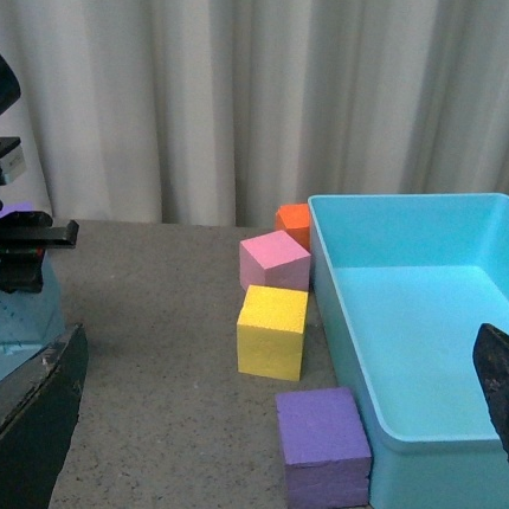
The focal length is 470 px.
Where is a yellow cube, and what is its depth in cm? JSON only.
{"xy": [272, 314], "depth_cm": 42.7}
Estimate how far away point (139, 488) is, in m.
0.353
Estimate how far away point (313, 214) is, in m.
0.519
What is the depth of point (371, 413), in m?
0.311
